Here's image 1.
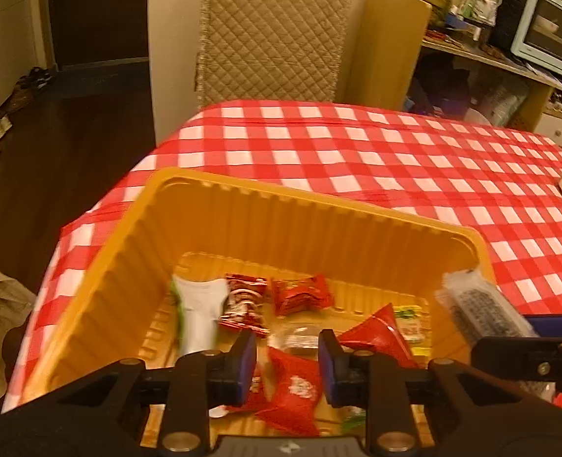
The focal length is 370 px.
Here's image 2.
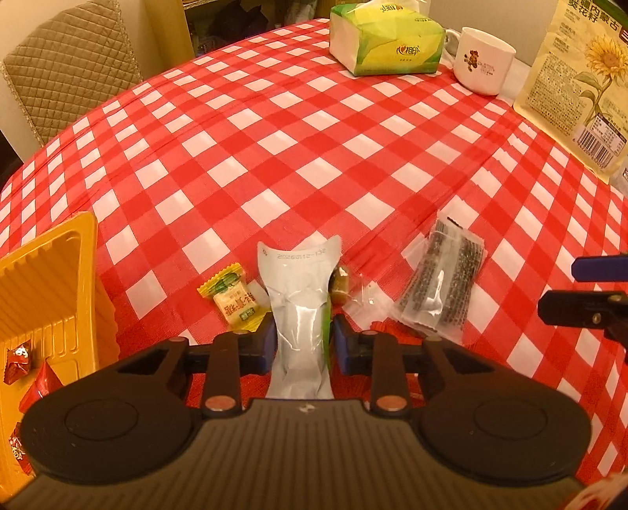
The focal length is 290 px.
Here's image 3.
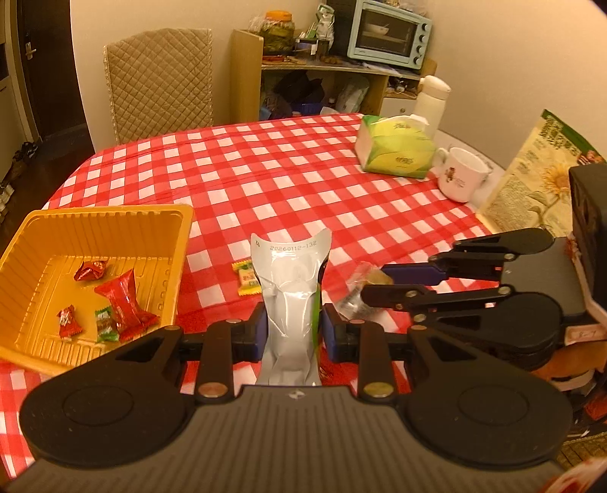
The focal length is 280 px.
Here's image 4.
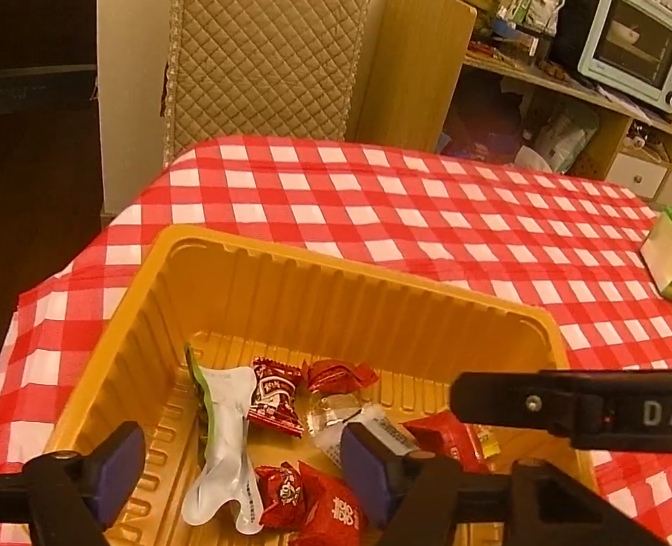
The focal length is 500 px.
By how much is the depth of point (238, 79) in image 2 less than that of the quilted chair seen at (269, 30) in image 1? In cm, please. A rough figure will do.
61 cm.
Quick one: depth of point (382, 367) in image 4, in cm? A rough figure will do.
34 cm.
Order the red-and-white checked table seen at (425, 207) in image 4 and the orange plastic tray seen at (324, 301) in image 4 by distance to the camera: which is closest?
The orange plastic tray.
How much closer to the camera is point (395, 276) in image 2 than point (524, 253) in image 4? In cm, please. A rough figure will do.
32 cm.
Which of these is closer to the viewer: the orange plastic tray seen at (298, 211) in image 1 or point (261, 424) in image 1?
Point (261, 424) in image 1.
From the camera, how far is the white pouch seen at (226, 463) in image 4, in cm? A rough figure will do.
24 cm.
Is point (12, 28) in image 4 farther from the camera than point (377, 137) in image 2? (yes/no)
Yes.
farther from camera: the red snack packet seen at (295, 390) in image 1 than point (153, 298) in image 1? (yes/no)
No.
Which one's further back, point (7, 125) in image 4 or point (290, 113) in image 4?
Point (7, 125) in image 4.
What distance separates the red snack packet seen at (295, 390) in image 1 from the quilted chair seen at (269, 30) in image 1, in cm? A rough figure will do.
99 cm.
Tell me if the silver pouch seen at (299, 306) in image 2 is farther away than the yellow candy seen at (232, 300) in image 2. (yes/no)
No.
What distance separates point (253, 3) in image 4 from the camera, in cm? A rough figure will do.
94 cm.
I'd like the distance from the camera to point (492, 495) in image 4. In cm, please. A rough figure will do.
9 cm.
